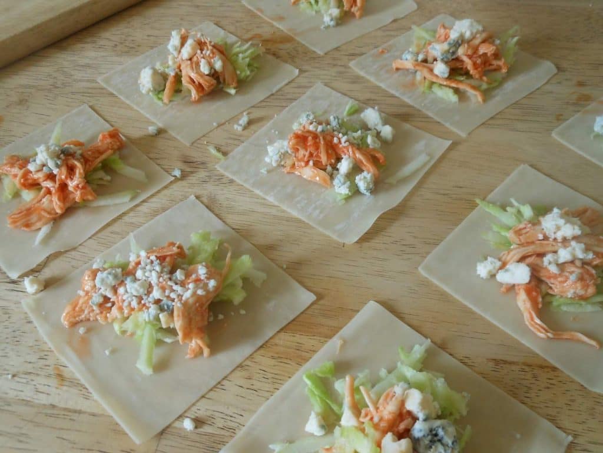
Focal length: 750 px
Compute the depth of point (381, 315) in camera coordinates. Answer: 29 cm
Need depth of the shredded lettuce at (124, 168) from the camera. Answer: 34 cm
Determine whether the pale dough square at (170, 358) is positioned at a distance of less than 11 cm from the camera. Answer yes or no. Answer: no
